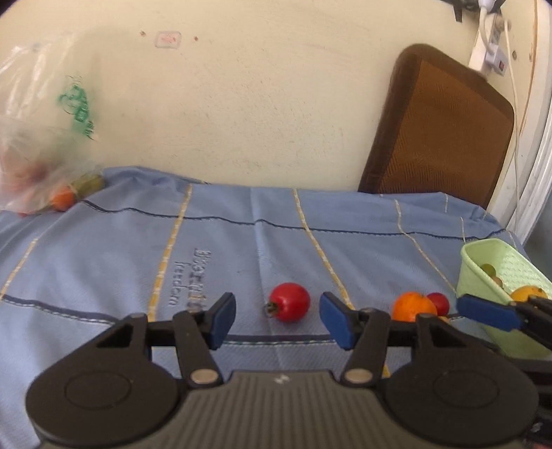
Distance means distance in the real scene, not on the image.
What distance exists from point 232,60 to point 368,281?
0.32 meters

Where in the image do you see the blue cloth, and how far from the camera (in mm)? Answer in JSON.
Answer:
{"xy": [222, 242], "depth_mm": 259}

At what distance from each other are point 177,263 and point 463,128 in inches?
19.58

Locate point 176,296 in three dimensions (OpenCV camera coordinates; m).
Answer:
(-0.076, 0.054, 0.183)

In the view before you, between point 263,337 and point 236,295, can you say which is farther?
point 236,295

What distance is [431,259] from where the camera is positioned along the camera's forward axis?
29.5 cm

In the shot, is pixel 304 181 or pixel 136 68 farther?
pixel 304 181

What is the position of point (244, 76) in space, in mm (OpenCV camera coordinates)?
(-43, -200, 311)

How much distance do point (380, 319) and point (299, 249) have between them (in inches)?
7.11

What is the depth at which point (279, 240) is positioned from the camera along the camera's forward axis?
278mm

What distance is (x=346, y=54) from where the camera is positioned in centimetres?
30.6

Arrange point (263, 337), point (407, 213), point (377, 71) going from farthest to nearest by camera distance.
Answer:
point (407, 213) > point (377, 71) > point (263, 337)

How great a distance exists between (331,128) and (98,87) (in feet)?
1.16

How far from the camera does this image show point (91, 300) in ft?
0.51

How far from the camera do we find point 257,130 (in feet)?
1.17

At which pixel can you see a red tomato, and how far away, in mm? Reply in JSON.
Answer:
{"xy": [289, 301], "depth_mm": 173}

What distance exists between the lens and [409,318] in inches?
6.69

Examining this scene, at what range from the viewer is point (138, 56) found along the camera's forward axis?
265 mm

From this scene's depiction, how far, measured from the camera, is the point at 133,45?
253 mm
